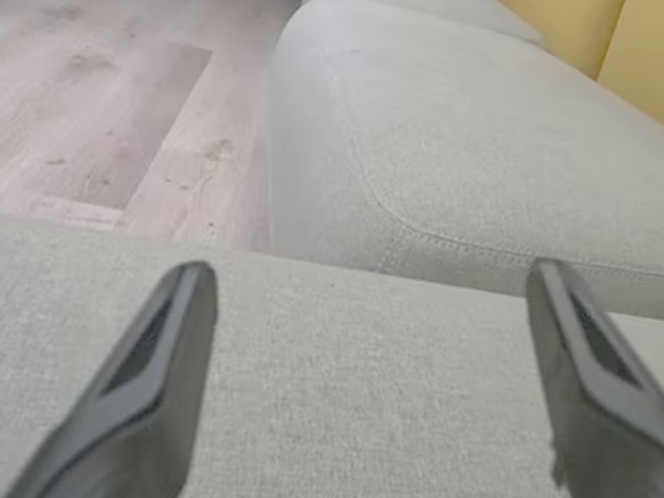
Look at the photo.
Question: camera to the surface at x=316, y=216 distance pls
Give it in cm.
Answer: approx. 76.1 centimeters

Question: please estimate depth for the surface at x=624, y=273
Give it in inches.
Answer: approx. 25.4 inches

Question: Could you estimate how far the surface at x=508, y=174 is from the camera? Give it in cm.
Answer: approx. 71.1 centimeters

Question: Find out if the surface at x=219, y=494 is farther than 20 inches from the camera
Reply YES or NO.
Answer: NO

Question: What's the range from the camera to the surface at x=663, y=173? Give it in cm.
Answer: approx. 81.7 centimeters

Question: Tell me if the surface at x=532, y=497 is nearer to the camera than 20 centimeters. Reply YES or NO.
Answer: NO

